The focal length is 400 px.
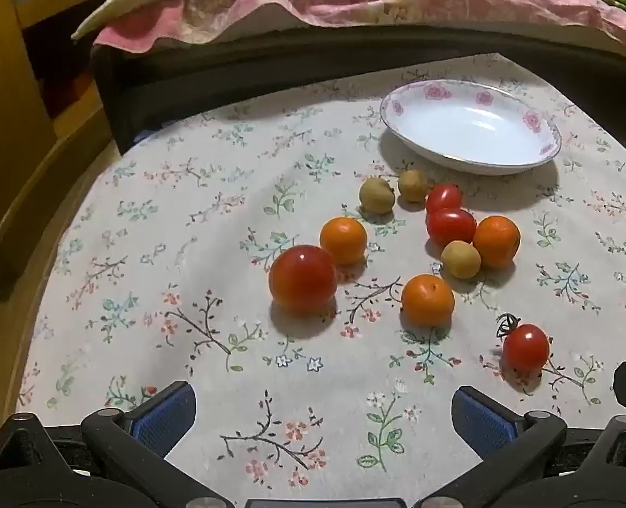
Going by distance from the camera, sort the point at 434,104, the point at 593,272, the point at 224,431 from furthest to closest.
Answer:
the point at 434,104
the point at 593,272
the point at 224,431

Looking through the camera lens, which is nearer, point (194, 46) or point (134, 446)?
point (134, 446)

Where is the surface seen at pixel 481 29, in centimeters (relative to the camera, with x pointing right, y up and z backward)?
(23.6, 33.0, -47.2)

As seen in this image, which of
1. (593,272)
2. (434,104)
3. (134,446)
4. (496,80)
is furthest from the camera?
(496,80)

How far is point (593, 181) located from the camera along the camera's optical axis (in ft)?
1.09

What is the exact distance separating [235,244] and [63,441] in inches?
8.61

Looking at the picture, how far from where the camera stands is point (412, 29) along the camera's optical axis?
46.7 centimetres

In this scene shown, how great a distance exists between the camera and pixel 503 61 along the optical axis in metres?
0.47

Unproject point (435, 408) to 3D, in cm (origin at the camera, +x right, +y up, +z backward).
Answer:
(6.7, -8.4, -19.9)

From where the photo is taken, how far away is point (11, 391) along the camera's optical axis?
49.2 cm

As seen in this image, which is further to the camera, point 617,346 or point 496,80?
point 496,80

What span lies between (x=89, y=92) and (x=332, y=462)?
1.35 m

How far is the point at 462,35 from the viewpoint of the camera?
474 mm

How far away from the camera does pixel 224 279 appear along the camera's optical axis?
0.27m

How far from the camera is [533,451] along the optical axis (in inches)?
2.54

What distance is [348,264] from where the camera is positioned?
0.27 metres

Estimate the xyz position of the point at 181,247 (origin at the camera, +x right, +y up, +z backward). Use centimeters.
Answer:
(-10.1, 0.6, -29.4)

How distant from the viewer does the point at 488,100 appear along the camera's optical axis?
16.15 inches

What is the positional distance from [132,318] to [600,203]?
415mm

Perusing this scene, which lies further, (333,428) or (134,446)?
(333,428)

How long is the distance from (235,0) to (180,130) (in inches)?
7.02

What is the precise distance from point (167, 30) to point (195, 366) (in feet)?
1.25

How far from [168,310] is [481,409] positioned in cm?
19.2
